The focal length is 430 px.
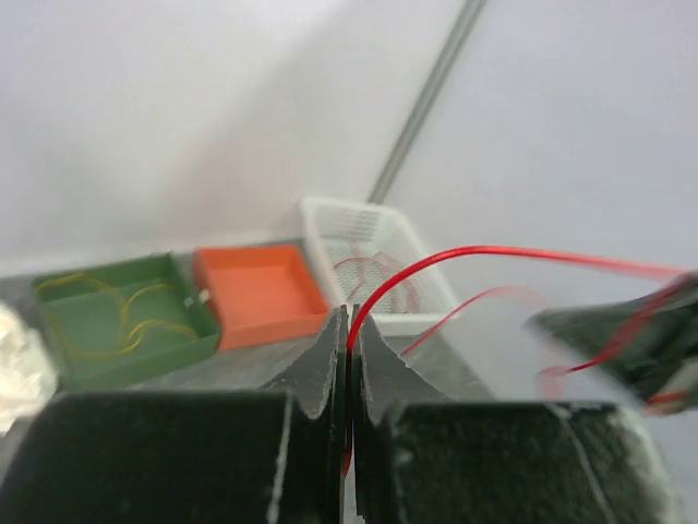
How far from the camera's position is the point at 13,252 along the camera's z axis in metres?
0.645

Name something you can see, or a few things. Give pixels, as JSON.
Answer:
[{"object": "thin red cable", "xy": [468, 250]}]

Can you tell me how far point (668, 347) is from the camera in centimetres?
28.5

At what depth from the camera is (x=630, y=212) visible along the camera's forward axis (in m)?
0.670

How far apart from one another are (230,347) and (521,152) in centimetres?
62.1

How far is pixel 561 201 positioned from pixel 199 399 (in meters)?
0.816

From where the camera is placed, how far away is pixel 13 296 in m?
0.616

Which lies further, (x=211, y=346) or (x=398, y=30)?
(x=398, y=30)

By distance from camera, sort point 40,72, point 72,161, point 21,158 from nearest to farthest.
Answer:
1. point 40,72
2. point 21,158
3. point 72,161

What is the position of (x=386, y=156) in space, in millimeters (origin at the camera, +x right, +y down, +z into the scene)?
(73, -250, 999)

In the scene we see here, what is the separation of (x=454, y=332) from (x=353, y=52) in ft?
1.956

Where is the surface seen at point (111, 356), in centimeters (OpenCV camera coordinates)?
(-34.7, 13.2, 60.4)

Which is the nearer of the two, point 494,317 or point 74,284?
point 74,284

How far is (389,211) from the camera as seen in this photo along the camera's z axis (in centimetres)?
102.7

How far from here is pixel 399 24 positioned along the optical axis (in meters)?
0.763

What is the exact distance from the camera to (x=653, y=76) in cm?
62.6

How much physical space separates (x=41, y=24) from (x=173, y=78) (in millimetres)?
156

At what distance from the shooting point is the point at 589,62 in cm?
68.5
